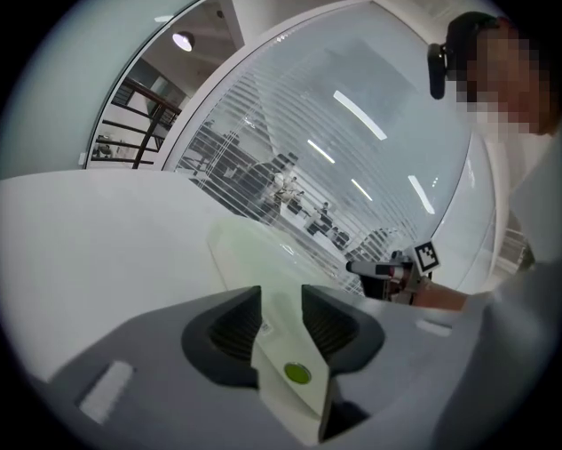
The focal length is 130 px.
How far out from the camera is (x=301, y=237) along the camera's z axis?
0.471 metres

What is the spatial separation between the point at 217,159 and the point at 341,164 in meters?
0.416

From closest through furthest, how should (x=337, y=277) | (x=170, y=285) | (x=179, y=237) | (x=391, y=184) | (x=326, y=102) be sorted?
(x=170, y=285), (x=179, y=237), (x=326, y=102), (x=391, y=184), (x=337, y=277)

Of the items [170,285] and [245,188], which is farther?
[245,188]

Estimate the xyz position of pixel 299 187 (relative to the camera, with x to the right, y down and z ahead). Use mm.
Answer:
(61, -124, 427)

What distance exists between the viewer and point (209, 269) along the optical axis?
164mm

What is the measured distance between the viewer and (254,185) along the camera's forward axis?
0.423 meters

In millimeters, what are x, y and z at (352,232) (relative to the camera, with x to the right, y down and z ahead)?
(267, 29, 467)

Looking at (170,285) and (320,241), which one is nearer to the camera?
(170,285)

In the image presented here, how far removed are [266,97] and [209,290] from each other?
0.528m

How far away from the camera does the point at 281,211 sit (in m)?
0.449

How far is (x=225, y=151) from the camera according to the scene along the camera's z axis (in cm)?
38.6

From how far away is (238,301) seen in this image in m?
0.082

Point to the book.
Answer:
(255, 250)

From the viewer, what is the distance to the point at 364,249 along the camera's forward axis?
0.484m

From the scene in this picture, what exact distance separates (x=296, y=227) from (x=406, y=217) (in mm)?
472

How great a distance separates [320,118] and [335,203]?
0.951ft

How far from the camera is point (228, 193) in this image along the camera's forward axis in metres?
0.428
